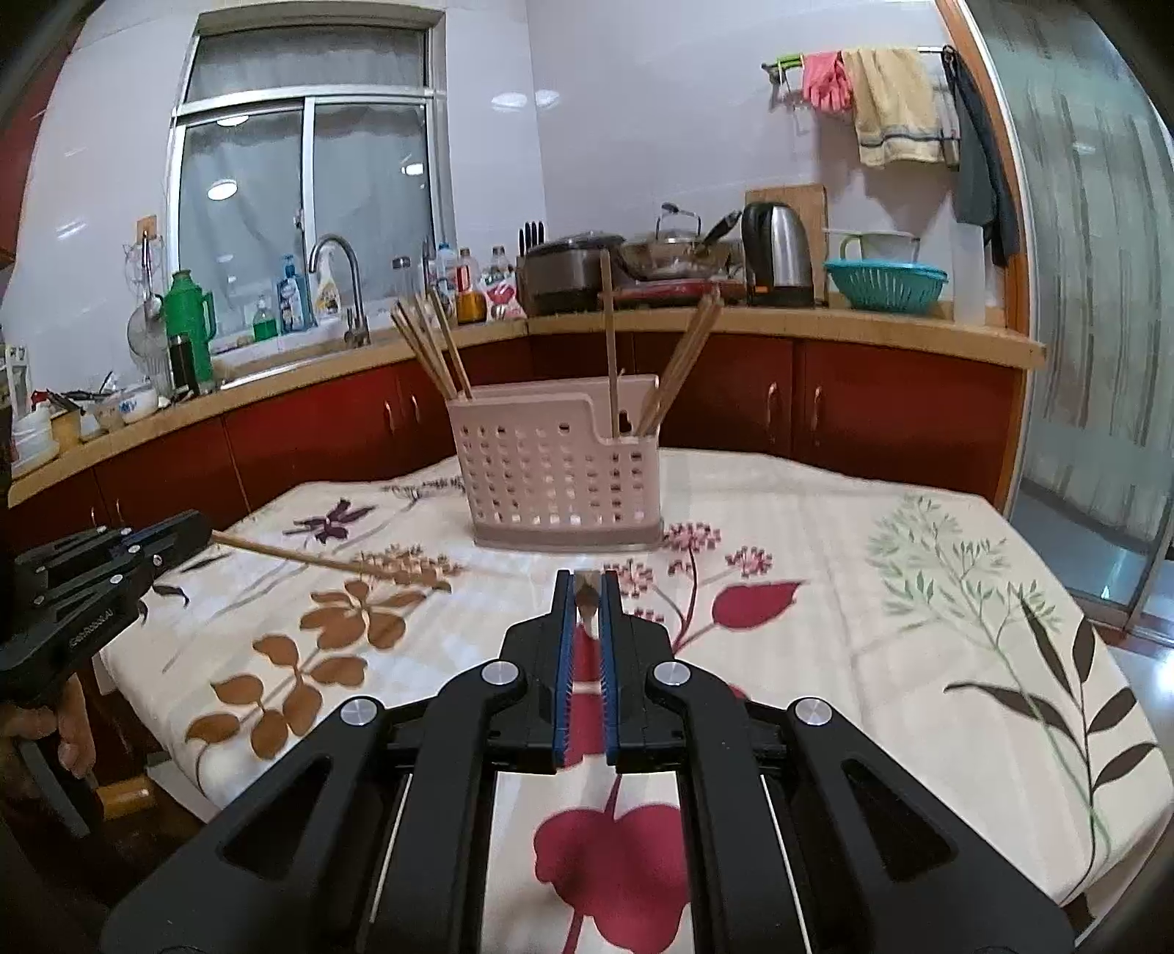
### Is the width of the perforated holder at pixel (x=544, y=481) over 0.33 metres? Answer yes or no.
No

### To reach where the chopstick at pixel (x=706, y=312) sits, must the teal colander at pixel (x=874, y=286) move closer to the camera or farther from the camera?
Closer

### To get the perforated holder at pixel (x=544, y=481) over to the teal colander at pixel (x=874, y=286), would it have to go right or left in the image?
Right

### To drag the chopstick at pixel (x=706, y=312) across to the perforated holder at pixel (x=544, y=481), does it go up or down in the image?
Down

